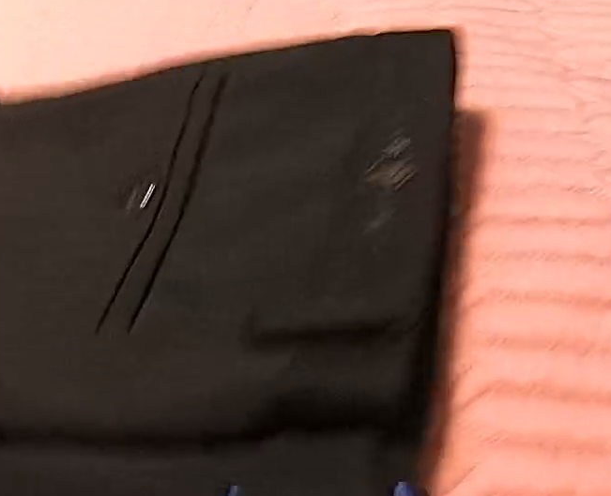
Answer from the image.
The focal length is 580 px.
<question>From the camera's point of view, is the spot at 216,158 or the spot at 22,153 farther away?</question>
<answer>the spot at 22,153</answer>
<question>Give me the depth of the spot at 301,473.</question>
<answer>17.0 centimeters</answer>
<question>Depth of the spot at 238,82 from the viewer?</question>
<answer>28.9 centimeters</answer>
